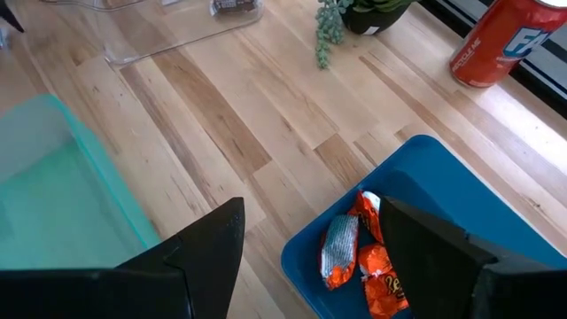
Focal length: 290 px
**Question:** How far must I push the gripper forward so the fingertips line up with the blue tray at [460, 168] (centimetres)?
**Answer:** Approx. 15.1 centimetres.

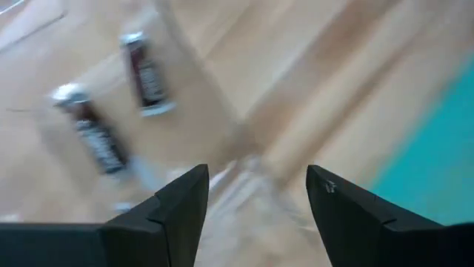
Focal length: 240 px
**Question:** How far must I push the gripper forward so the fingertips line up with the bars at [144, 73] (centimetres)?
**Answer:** Approx. 13.2 centimetres.

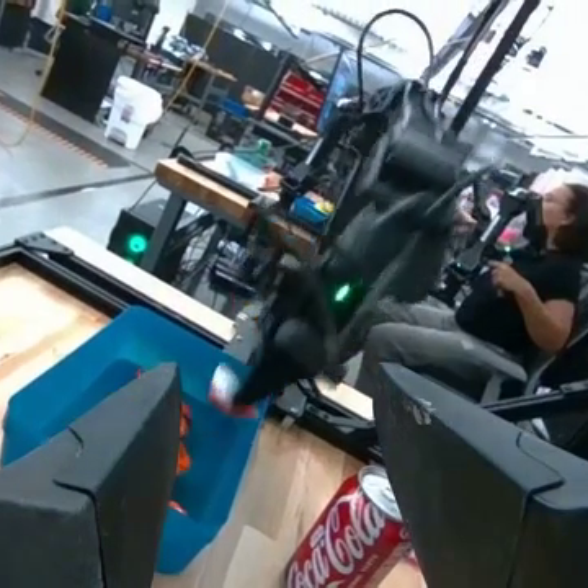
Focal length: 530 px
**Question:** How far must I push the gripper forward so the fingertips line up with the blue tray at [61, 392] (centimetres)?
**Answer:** Approx. 33.4 centimetres.

